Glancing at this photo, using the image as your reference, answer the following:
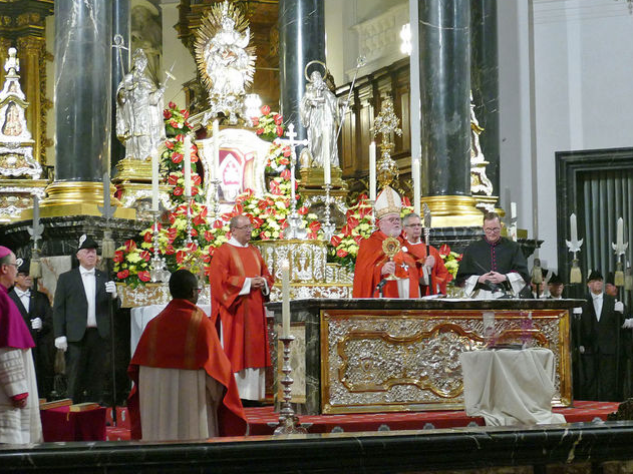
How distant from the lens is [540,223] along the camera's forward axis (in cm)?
1564

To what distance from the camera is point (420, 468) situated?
3508 mm

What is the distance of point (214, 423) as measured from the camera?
626 cm

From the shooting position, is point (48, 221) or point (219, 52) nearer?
point (48, 221)

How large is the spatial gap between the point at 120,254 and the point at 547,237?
6.45 meters

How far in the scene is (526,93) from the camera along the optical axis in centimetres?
1592

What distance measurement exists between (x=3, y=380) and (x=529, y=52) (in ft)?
37.7

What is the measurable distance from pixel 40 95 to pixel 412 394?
1355cm

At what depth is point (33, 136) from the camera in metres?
19.9

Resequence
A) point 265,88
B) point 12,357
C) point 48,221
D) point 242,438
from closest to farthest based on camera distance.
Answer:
point 242,438 → point 12,357 → point 48,221 → point 265,88

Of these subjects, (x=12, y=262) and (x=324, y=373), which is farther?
(x=324, y=373)

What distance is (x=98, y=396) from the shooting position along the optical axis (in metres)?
10.6

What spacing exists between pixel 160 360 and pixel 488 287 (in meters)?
4.45

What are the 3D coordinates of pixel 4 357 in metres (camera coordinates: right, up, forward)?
(-1.60, -0.62, 5.95)

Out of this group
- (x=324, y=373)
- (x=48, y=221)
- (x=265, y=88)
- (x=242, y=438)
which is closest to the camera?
(x=242, y=438)

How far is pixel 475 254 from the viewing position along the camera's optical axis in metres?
10.1

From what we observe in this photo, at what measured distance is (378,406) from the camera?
28.1 feet

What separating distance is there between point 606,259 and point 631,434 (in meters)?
12.4

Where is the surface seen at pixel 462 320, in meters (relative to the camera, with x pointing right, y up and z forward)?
(1.16, -0.66, 9.01)

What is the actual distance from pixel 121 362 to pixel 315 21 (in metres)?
5.36

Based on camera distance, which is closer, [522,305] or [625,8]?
[522,305]

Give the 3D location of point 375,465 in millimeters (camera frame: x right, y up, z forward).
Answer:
(179, -694, 3454)

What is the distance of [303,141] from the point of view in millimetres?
14114
